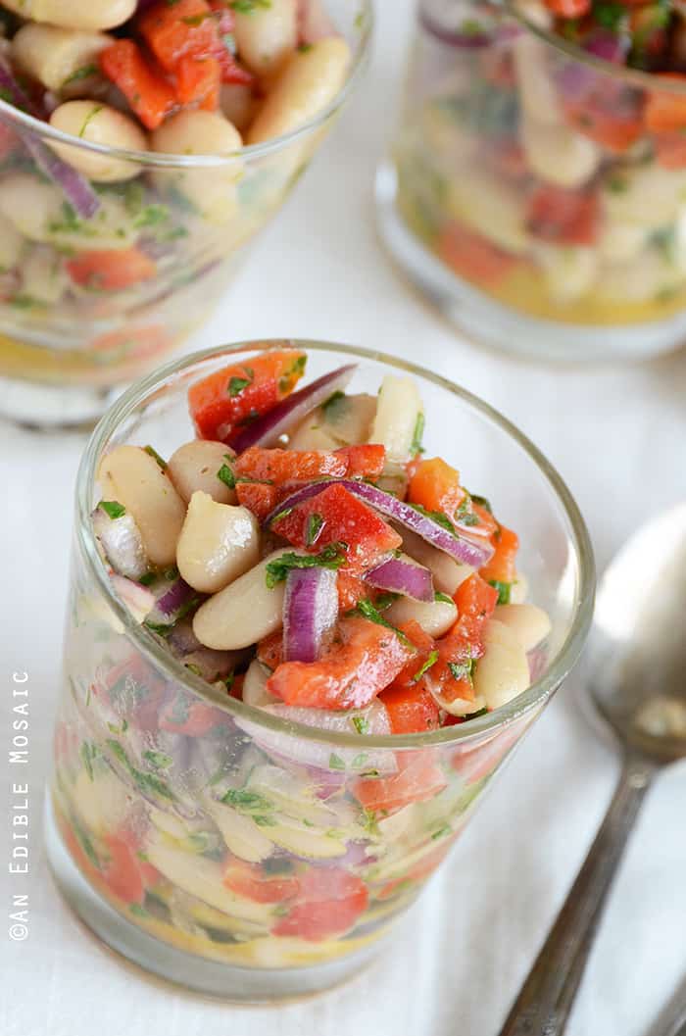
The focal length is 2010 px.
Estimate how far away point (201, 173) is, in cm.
35.1
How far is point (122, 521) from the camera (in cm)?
29.6
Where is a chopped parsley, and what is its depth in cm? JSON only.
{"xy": [304, 563], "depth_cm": 28.9}
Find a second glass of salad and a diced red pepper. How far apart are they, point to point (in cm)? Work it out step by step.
Second glass of salad: at (295, 657), depth ~ 28.4 cm
Diced red pepper: at (344, 668), depth ~ 27.9 cm
Offset in the image plane ~ 0.7 cm
Depth offset = 28.4 - 27.9 = 0.5 cm
Straight-line distance = sqrt(offset in the image plane**2 + depth offset**2) = sqrt(0.7**2 + 0.5**2) = 0.9 cm
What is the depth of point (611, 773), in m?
0.38
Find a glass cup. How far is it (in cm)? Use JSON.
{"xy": [259, 786], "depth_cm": 27.9}
